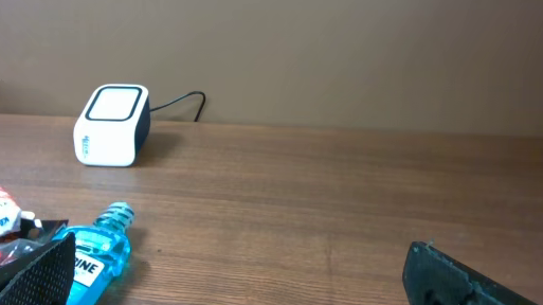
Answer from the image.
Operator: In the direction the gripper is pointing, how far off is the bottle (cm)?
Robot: about 16.3 cm
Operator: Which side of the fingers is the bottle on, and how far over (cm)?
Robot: 12.3 cm left
